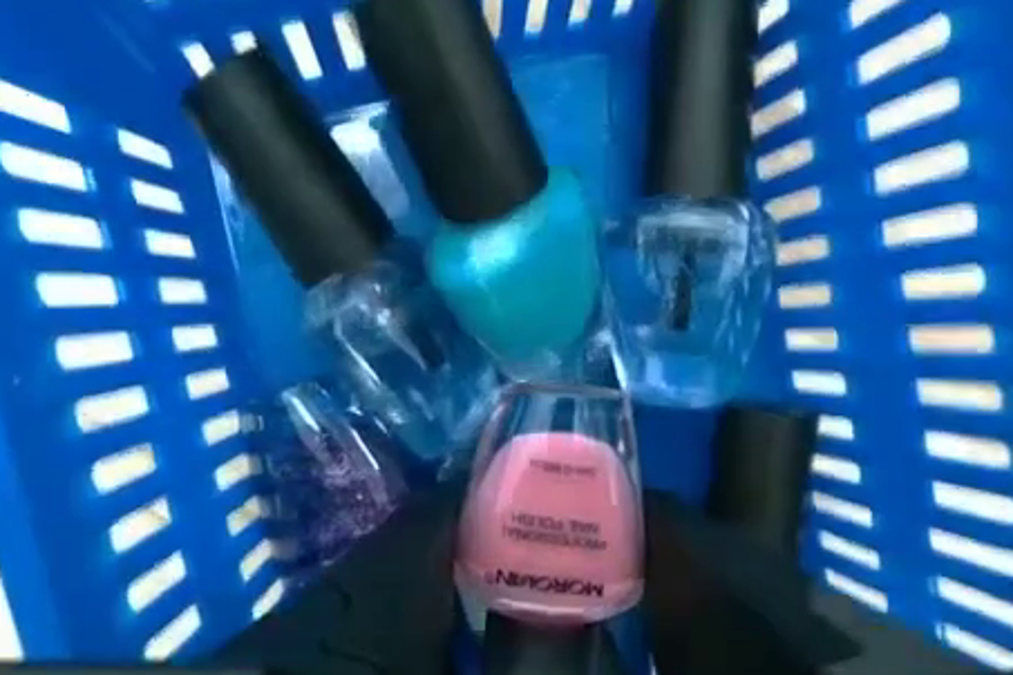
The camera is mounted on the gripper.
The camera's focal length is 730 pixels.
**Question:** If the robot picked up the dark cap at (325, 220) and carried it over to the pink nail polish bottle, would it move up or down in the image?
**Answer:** down

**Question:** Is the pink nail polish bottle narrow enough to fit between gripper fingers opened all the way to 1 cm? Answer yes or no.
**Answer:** no

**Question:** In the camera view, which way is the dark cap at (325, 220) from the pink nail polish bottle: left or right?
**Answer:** left

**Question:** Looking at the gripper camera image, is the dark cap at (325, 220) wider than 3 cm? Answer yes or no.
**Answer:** no

